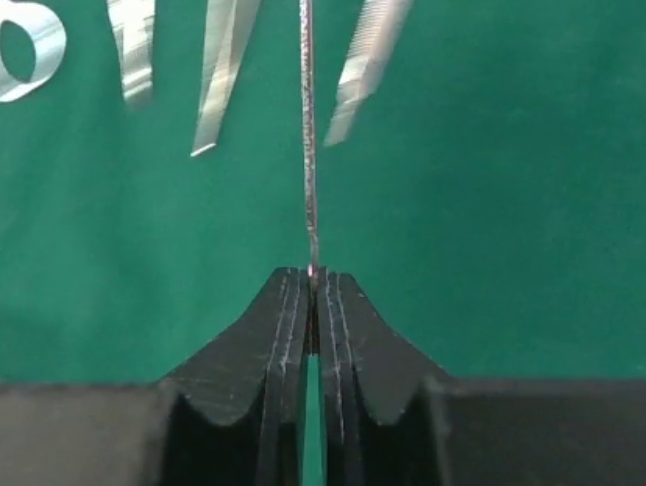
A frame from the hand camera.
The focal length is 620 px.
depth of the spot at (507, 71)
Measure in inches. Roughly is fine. 9
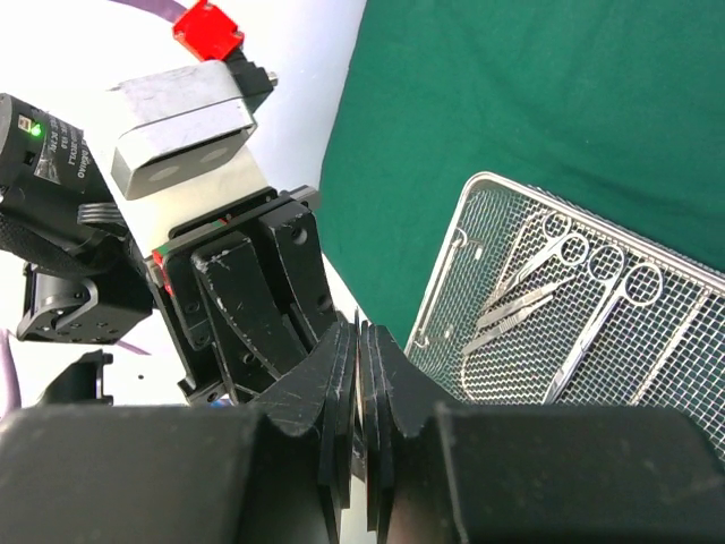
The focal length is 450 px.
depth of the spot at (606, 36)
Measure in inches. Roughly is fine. 14
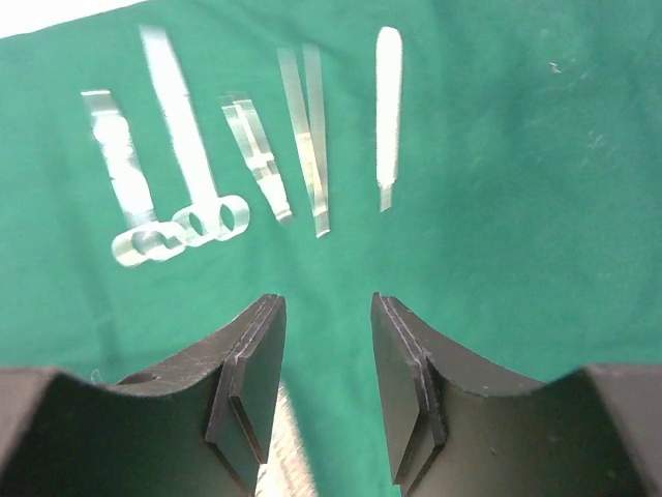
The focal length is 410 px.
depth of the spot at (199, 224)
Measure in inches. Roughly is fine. 13
